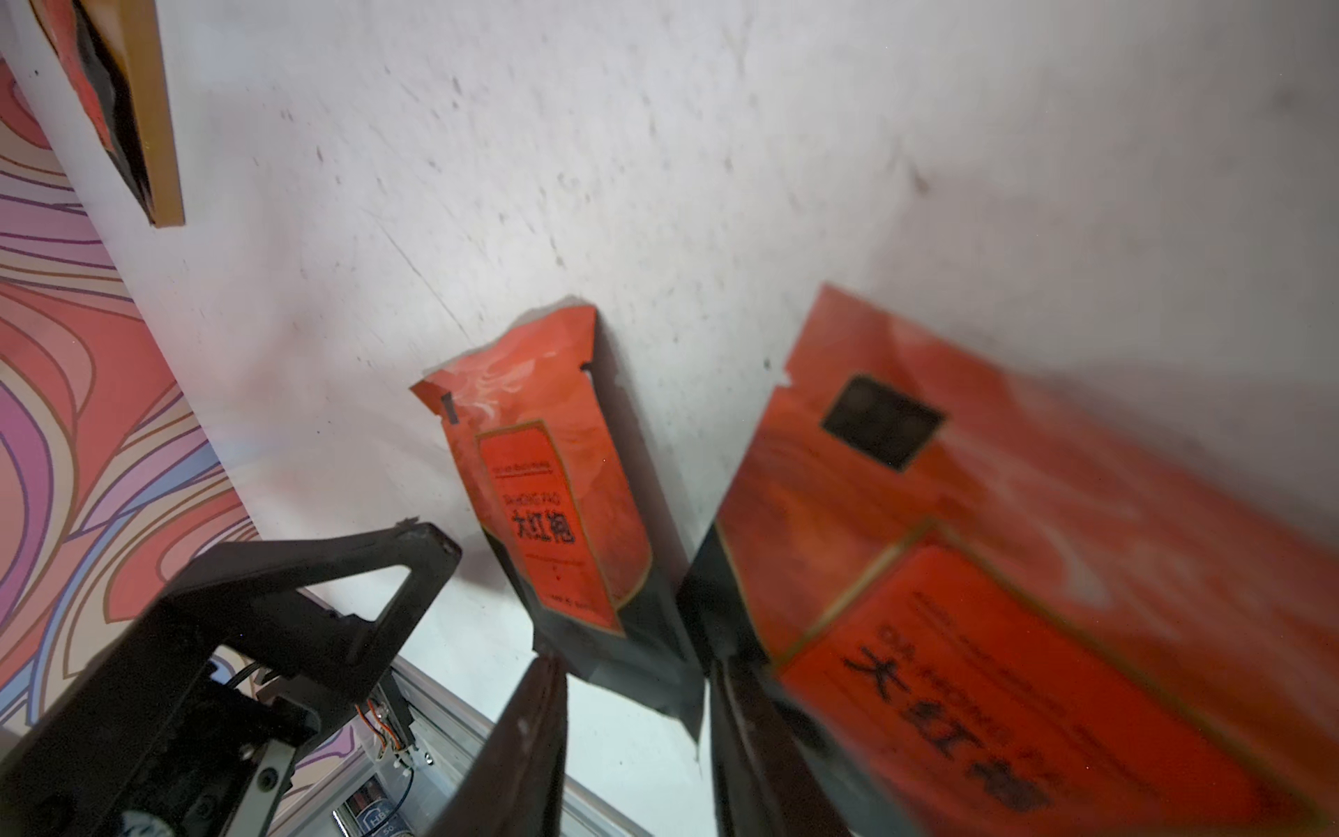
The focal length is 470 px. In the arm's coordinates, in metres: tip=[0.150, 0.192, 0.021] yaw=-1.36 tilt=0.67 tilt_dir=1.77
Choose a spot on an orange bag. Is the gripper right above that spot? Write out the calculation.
Orange bag: pixel (1043, 637)
Where the gripper would land: (676, 654)
Error right in the image ≈ 0.051 m
Error up in the image ≈ 0.040 m
Image right, in the arm's axes = (cos(yaw), sin(yaw)) = (cos(-1.36), sin(-1.36)) = (0.209, -0.978)
Image up, in the arm's axes = (-sin(yaw), cos(yaw)) = (0.978, 0.209)
Move = error right × image right + error up × image up = 0.051 × (0.209, -0.978) + 0.040 × (0.978, 0.209) = (0.050, -0.042) m
New position = tip + move = (0.150, 0.192) + (0.050, -0.042) = (0.200, 0.150) m
Distance to move = √(0.050² + (-0.042)²) = 0.065 m
Lined up (within 0.02 m)? 0.065 ≥ 0.02, so no
